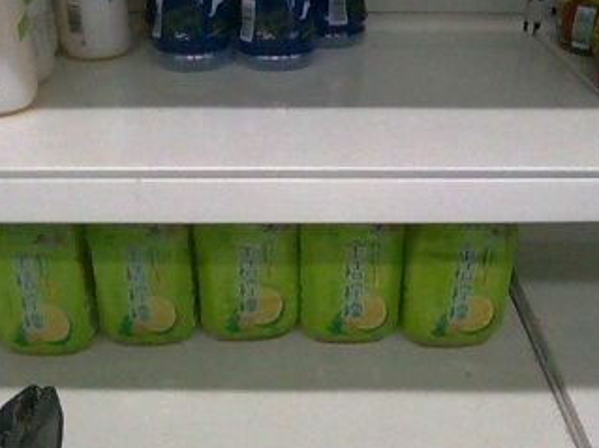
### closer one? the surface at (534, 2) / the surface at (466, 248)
surface at (466, 248)

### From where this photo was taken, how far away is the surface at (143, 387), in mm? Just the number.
688

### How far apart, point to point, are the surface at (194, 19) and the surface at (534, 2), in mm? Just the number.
358

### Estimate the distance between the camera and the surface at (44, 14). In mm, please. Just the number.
588

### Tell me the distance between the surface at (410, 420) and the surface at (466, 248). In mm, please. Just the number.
160

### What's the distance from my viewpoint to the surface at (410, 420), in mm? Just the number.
655

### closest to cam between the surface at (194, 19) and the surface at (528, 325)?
surface at (194, 19)

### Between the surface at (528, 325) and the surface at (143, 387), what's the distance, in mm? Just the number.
389

